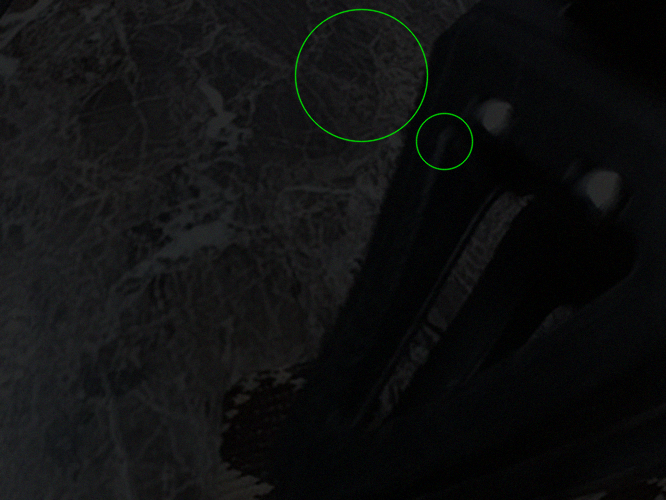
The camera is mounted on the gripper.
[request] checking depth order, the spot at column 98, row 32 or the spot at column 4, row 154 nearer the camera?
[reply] spot at column 4, row 154
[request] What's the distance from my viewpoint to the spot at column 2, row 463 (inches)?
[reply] 3.9
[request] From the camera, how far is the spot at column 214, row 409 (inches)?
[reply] 4.7
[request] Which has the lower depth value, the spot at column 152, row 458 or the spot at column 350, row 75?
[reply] spot at column 152, row 458
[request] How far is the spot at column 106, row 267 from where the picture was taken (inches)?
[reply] 5.2
